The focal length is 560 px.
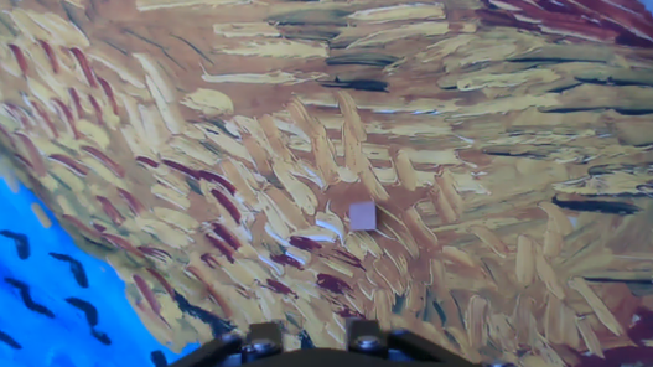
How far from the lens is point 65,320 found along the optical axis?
0.44 m

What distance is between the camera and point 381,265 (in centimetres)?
43.3

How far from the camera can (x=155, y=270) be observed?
436 millimetres

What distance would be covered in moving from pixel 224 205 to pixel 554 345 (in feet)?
0.90

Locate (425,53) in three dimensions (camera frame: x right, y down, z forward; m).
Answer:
(0.074, -0.097, 0.418)

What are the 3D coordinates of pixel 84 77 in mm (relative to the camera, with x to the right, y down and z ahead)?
(-184, -81, 425)

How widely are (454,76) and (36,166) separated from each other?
1.066ft

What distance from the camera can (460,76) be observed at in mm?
418

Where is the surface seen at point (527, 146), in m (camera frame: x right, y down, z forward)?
(0.151, -0.028, 0.422)

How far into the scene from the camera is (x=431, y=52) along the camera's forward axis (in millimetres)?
417

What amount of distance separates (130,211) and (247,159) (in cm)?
9.9

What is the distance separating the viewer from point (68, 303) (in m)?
0.44

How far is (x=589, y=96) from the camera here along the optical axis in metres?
0.42

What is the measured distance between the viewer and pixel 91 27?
422 millimetres

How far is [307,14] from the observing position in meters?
0.42

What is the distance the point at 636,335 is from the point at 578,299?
52mm

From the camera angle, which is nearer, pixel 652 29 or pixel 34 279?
pixel 652 29

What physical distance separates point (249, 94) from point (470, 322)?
24.3 cm

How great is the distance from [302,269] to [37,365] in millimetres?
224
